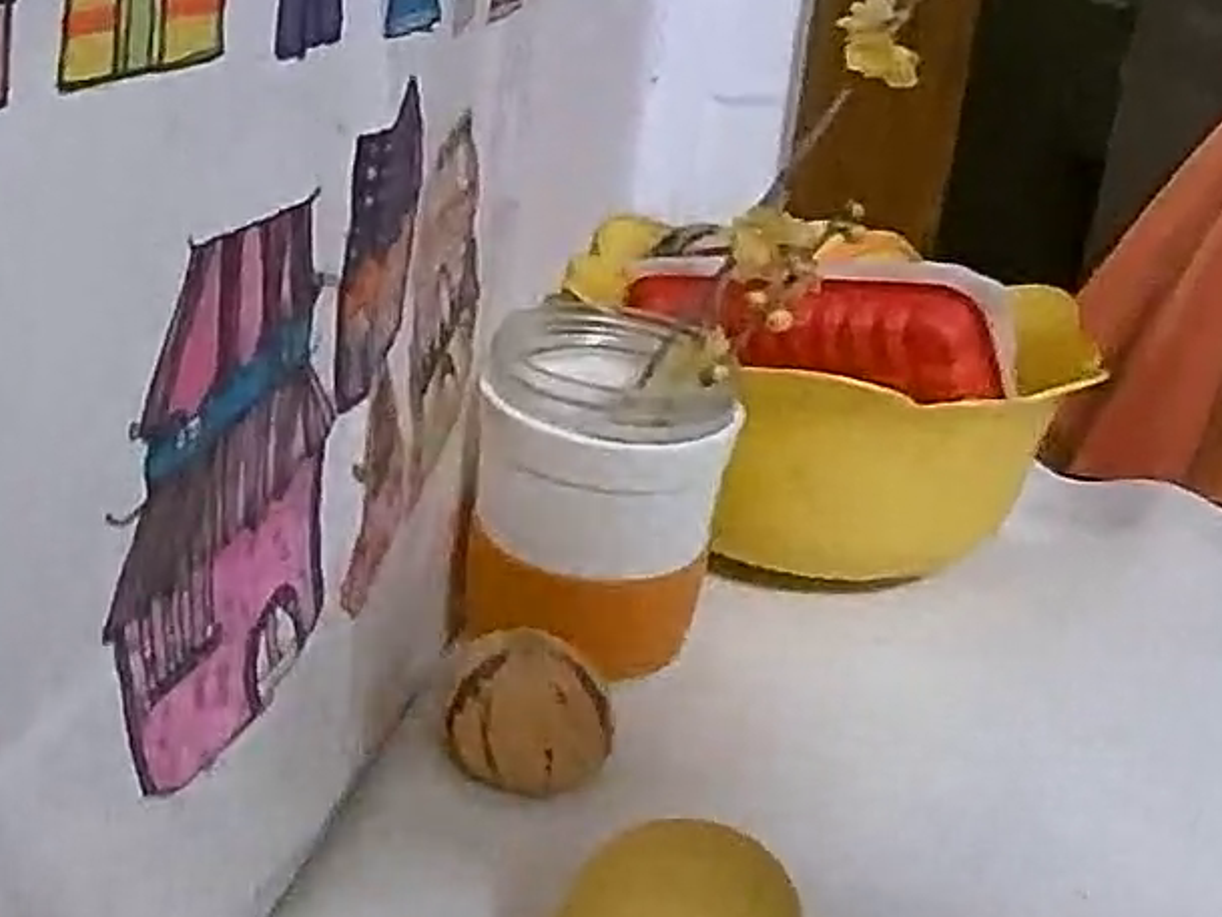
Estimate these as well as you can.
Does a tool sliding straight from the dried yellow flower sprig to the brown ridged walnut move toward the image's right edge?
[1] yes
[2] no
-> 2
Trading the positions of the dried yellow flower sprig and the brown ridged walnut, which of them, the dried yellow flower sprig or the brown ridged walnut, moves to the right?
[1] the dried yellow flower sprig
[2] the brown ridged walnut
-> 2
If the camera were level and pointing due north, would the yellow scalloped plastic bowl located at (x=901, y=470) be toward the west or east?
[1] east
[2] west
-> 1
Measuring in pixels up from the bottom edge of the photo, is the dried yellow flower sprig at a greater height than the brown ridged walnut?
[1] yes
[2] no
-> 1
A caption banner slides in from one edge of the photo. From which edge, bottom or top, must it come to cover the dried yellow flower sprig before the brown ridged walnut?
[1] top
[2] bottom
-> 1
